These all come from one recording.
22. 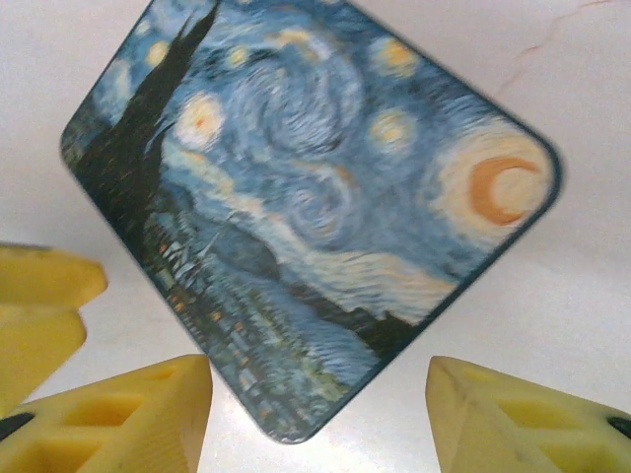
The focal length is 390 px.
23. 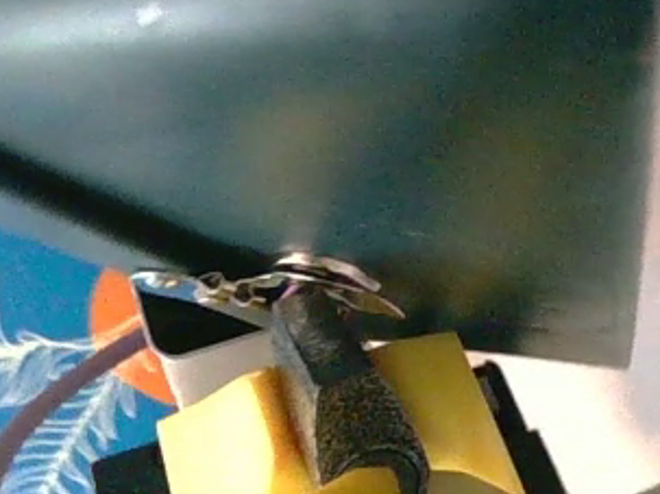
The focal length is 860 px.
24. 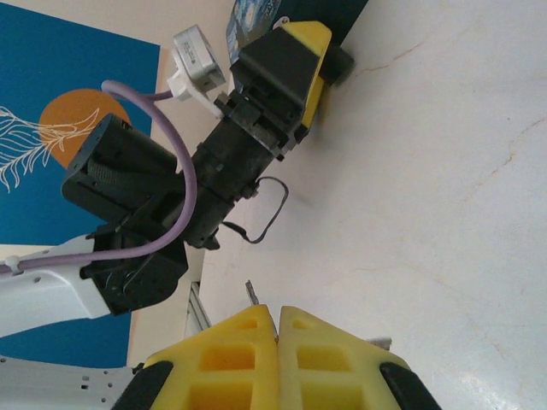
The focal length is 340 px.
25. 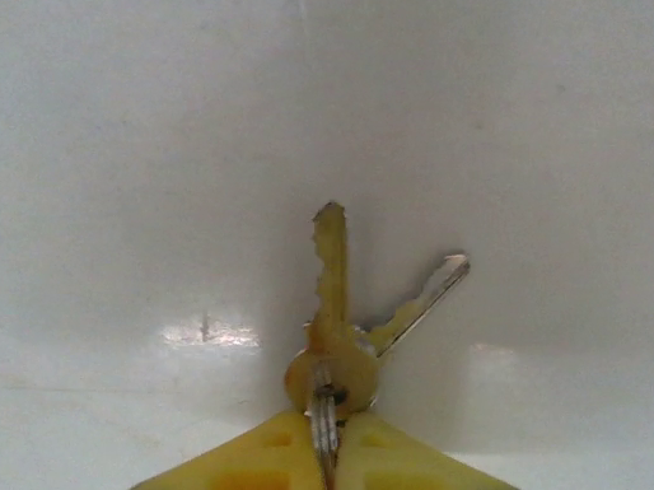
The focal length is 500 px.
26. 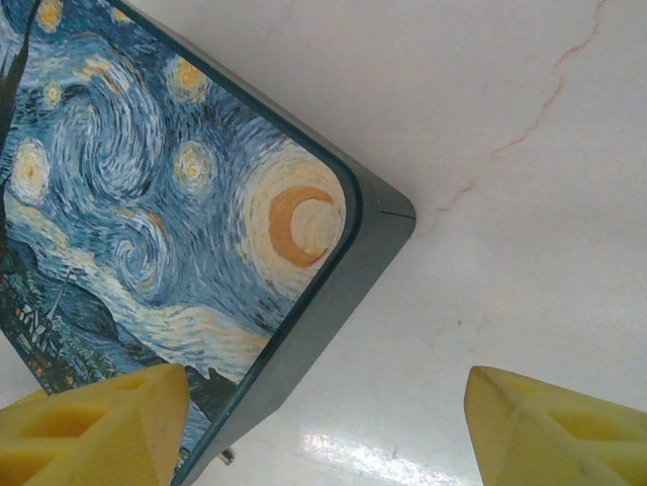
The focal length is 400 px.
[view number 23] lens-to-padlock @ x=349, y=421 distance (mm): 100
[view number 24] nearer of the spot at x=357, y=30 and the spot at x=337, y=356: spot at x=337, y=356
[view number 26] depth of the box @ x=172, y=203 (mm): 114
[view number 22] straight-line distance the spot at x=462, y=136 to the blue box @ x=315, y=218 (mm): 52
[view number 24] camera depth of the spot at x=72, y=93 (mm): 600
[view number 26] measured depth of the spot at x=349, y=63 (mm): 170
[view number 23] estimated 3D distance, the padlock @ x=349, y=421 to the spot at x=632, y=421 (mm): 296
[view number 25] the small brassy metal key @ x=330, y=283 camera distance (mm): 79
